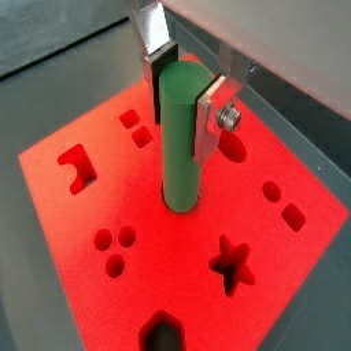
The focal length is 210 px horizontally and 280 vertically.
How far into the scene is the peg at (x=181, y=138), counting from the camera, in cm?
~13.2 centimeters
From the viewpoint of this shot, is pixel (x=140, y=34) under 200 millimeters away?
yes
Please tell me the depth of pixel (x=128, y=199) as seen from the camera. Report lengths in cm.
~19.4 centimeters
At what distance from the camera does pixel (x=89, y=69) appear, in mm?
~334 millimeters
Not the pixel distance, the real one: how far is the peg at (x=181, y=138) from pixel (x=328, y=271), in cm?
~20.5 centimeters
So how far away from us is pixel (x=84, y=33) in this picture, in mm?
~360 millimeters
